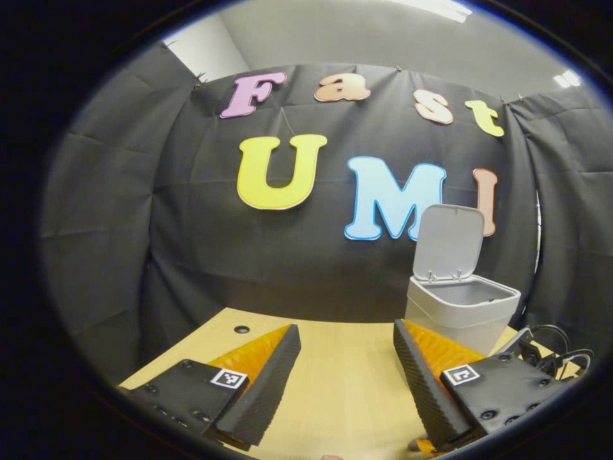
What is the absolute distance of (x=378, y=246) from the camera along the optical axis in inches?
28.81

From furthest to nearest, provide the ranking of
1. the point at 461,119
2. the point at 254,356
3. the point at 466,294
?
the point at 461,119, the point at 466,294, the point at 254,356

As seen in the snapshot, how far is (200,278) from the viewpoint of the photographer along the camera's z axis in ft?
2.708

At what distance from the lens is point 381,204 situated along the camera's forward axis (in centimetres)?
71.6

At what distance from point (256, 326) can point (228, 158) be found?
31.01 inches

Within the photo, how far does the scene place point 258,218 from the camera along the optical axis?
0.787 metres

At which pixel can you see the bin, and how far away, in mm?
(460, 310), 250 mm

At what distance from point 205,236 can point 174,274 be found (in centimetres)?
30.8

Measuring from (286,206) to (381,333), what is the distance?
25.86 inches

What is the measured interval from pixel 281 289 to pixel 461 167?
991 mm

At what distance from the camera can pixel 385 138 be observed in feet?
2.386

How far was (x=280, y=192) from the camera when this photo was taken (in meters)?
0.775

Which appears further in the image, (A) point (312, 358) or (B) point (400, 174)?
(B) point (400, 174)

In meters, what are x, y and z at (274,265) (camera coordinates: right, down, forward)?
(-0.129, 0.155, 0.782)

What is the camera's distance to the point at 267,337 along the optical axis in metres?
0.119

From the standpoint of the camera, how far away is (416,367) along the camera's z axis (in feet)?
0.226

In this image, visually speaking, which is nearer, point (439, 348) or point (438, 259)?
point (439, 348)

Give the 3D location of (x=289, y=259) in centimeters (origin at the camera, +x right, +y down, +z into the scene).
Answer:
(-6.7, 12.5, 77.5)
